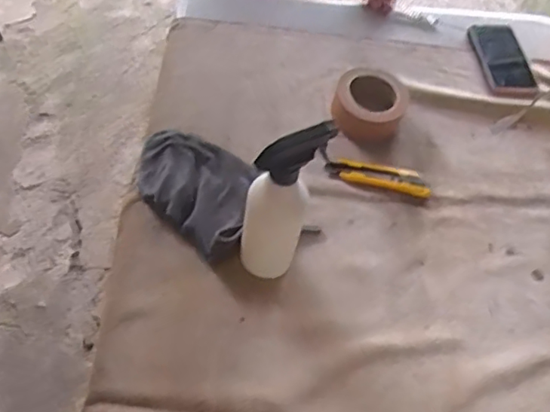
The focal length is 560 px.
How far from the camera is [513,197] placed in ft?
2.81

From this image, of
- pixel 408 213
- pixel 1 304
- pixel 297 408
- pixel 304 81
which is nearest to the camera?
pixel 297 408

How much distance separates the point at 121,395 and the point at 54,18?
1.91m

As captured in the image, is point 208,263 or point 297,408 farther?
point 208,263

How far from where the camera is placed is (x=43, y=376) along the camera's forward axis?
1313 millimetres

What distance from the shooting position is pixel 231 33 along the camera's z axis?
102.3 cm

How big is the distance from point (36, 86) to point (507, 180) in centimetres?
164.4

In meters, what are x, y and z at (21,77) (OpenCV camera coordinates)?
(-0.918, -0.466, 1.929)

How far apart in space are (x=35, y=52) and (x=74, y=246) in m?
0.89

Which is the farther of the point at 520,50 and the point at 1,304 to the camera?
the point at 1,304

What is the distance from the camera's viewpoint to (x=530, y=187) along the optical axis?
0.87 meters

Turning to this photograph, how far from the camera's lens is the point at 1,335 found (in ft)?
4.59

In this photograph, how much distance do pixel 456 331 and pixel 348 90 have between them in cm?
38.6

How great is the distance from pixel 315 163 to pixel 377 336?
0.860ft

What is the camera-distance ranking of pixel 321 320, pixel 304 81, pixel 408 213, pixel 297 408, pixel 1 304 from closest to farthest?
pixel 297 408 < pixel 321 320 < pixel 408 213 < pixel 304 81 < pixel 1 304

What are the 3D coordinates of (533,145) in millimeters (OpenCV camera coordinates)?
(386, -92, 913)

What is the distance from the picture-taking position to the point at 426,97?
3.055 feet

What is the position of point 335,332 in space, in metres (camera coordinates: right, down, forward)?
(0.071, 0.154, 0.703)

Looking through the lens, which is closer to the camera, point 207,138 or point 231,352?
point 231,352

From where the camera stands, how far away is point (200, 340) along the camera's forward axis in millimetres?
681

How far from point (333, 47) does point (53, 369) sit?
3.235 ft

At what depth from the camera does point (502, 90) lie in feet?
3.10

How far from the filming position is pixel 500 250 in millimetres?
800
